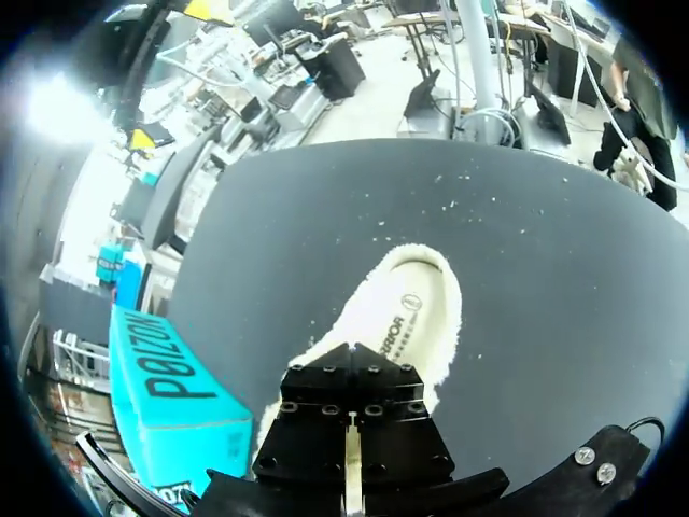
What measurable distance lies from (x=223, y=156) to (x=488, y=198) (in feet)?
4.116

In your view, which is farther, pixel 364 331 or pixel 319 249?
pixel 319 249

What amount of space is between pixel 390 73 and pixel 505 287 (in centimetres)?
245.2

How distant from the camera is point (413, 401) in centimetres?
7.4

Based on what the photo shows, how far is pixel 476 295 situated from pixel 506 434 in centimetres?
13.1

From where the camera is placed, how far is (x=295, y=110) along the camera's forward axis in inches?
57.73

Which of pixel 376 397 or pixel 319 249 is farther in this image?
pixel 319 249

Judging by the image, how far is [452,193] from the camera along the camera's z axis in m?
0.209

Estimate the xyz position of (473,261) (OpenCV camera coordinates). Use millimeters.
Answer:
(104, -5, 182)

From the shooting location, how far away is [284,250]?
28.2 centimetres

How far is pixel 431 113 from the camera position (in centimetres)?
80.5

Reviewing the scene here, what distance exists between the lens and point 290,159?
1.149 feet

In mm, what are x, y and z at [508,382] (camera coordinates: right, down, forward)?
(126, 95, 136)

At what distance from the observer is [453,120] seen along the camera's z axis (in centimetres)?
80.6

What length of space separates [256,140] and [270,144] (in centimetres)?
32.0

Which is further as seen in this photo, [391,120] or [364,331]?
[391,120]

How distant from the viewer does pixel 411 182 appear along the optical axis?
23.3 cm

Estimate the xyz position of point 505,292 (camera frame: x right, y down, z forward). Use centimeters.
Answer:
(12.8, 2.2, 16.1)

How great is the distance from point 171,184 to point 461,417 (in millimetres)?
1407

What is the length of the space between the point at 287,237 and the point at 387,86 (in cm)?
207.4

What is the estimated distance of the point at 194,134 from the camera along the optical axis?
2.778 m

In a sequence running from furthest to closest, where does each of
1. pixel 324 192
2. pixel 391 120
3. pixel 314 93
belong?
pixel 314 93 → pixel 391 120 → pixel 324 192

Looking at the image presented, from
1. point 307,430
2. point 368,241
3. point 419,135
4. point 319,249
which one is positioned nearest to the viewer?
point 307,430
